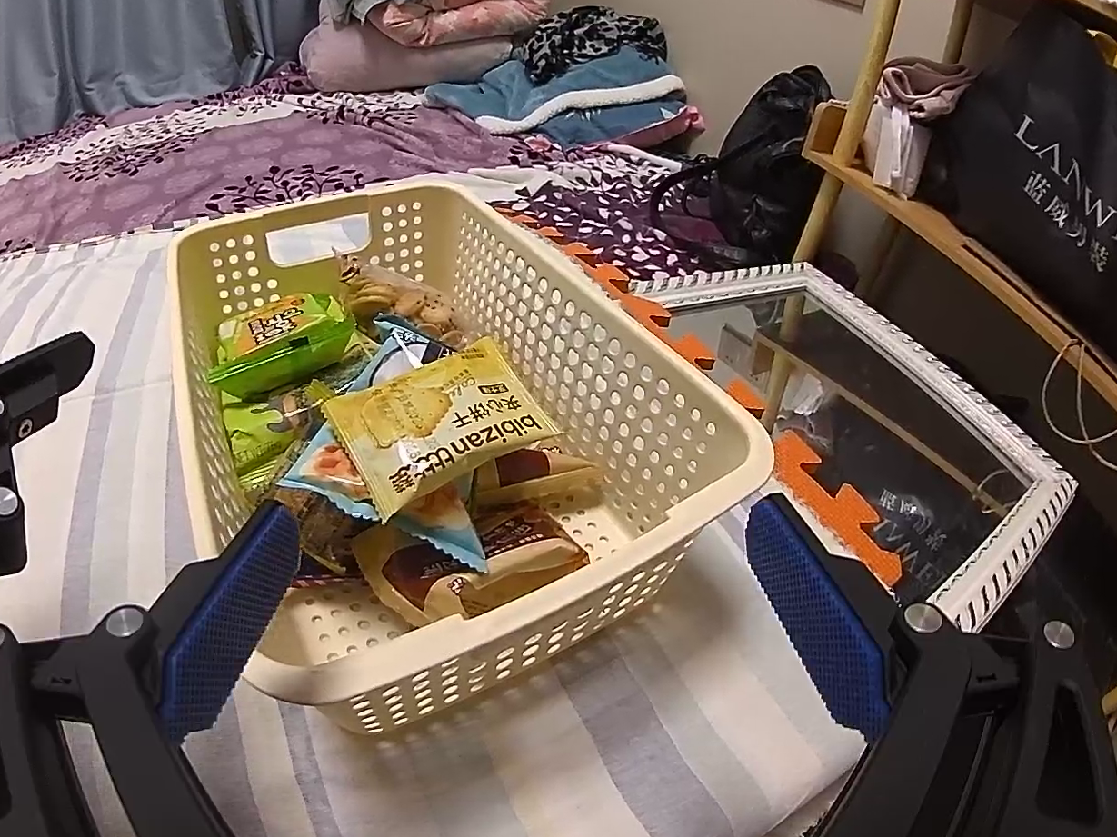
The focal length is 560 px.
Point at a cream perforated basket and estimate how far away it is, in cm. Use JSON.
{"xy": [597, 362], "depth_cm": 26.5}
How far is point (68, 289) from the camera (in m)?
0.432
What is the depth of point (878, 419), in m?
0.390
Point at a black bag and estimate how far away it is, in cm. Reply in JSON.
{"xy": [770, 153], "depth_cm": 71.0}
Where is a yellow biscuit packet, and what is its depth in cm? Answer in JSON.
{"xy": [434, 430], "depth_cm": 19.4}
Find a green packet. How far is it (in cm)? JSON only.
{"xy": [280, 334], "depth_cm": 25.8}
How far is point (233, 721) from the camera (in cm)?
16.6
